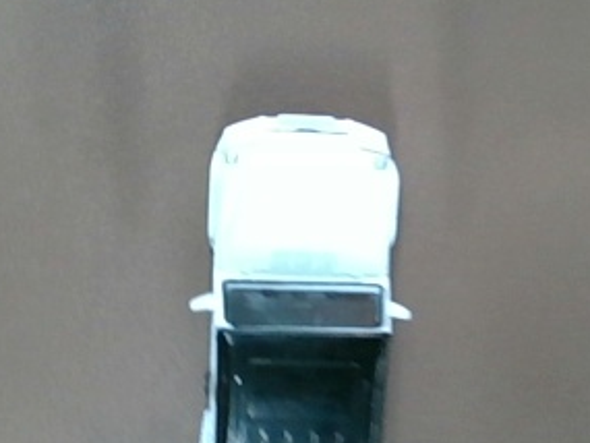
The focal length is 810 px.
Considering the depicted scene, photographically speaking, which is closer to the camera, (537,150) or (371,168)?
(371,168)

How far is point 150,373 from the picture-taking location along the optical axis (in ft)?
0.759

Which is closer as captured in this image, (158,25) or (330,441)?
(330,441)

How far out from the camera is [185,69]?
0.717 feet

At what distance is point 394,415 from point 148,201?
9.6cm

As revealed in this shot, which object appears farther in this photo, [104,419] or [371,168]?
[104,419]

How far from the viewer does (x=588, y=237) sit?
23.4 centimetres

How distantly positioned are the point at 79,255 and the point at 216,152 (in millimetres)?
49

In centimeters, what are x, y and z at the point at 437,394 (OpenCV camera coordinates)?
(4.3, 5.2, 23.9)

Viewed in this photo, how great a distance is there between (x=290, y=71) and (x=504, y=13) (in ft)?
0.198

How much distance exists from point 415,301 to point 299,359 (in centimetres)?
5.8

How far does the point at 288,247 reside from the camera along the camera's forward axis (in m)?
0.194

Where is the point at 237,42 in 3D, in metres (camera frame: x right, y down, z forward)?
(-0.016, -0.048, 0.218)

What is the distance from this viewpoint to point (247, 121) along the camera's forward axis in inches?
8.69

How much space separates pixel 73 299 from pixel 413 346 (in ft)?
0.326

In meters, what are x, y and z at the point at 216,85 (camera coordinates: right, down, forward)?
(-0.022, -0.037, 0.220)

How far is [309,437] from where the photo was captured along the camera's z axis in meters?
0.192

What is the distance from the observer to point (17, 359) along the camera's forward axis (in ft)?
0.749

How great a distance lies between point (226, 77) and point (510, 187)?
0.282 feet

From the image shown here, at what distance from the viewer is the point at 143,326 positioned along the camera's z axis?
0.752 feet

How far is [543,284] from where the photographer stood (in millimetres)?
236
